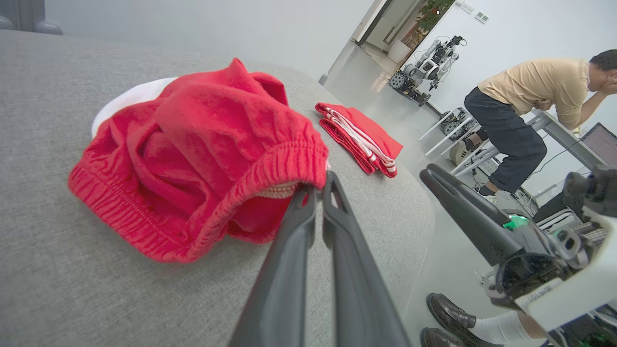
<question>For the spot at pixel (x=242, y=16) and the spot at pixel (x=404, y=90), which is farther from the camera?</question>
<answer>The spot at pixel (x=404, y=90)</answer>
<question>The spot at pixel (x=466, y=17) — depth in millimeters?</question>
<answer>3114 millimetres</answer>
<question>Range to the shoe at (x=451, y=315) in millimeters?</question>
<answer>730 millimetres</answer>
<question>how far away is the spot at pixel (x=219, y=86) from the camera in this shot
In millimeters, please.</question>
<answer>124 millimetres</answer>
